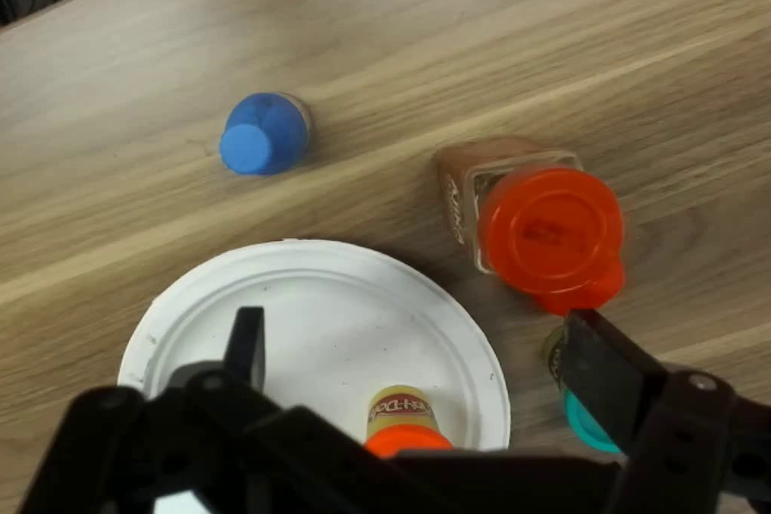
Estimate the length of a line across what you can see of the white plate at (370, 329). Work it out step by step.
Real span ≈ 18.5 cm
Opposite edges: (155, 301), (501, 373)
Apparent span = sqrt((501 - 155)^2 + (373 - 301)^2) = 353 px
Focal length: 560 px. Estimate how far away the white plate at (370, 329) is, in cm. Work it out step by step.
Distance = focal length * real span / apparent span = 560 * 18.5 / 353 = 29.3 cm
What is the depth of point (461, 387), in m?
0.302
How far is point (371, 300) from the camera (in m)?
0.300
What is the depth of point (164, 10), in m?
0.269
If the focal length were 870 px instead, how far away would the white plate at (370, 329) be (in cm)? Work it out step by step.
Distance = focal length * real span / apparent span = 870 * 18.5 / 353 = 45.6 cm
